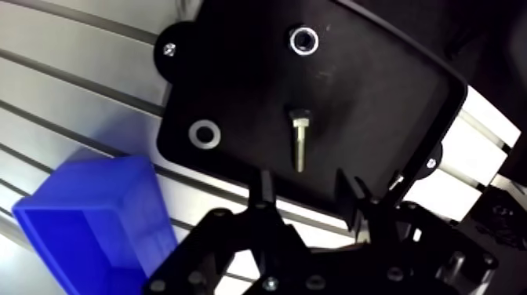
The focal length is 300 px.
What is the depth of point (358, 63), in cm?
19.2
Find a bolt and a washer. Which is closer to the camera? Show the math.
Bolt: pixel (169, 49), depth ≈ 18.4 cm
Washer: pixel (200, 124), depth ≈ 21.2 cm
Compare the depths: 18.4 < 21.2
Closer: bolt
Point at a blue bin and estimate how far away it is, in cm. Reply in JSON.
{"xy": [94, 220], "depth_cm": 26.6}
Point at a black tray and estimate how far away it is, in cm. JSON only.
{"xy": [383, 94], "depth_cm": 20.2}
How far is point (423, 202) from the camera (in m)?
0.25
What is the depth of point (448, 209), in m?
0.26
